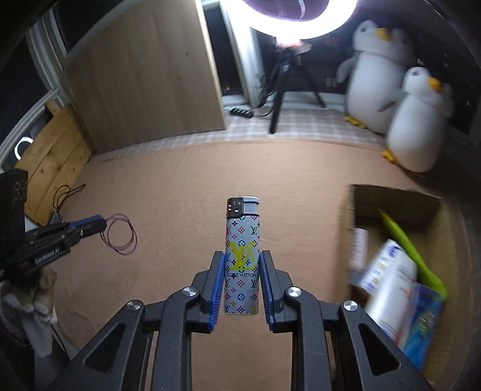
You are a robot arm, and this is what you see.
The move from the white patterned lighter located at column 241, row 295 to the wooden board located at column 142, row 80 in camera left/right, up/down and forward/back is 24.6 centimetres to the left, 37.1 centimetres up and 22.9 centimetres forward.
For the wooden board located at column 142, row 80 to get to the tripod leg located at column 284, row 67, it must be dragged across the image to the right.
Camera depth of the white patterned lighter located at column 241, row 295 relative to the tripod leg located at column 284, row 67: closer.
The white patterned lighter located at column 241, row 295 is the target; the vertical direction the tripod leg located at column 284, row 67 needs to travel in the image is down.
